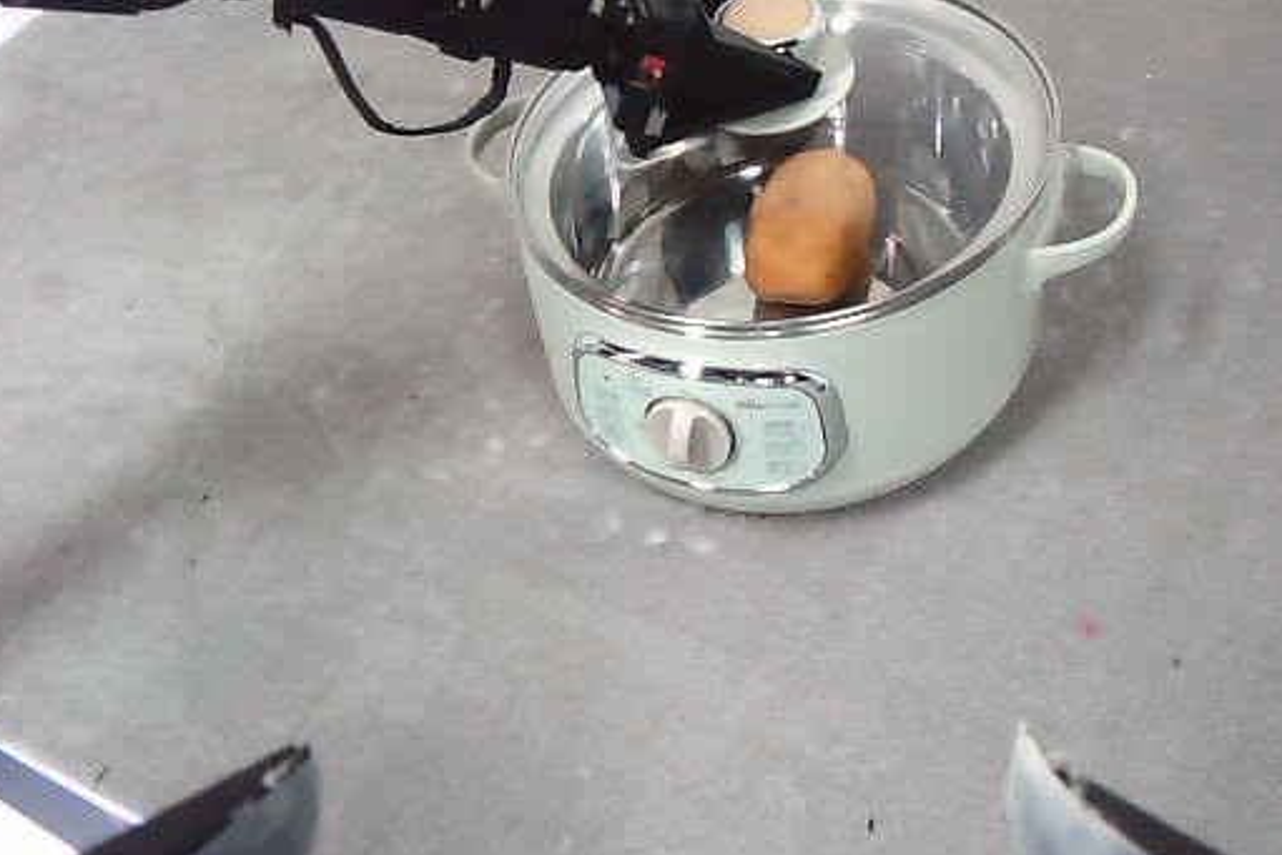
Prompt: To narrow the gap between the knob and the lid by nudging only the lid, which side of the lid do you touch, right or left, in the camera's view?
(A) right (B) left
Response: A

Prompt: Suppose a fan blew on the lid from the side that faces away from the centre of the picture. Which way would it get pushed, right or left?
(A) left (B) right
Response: A

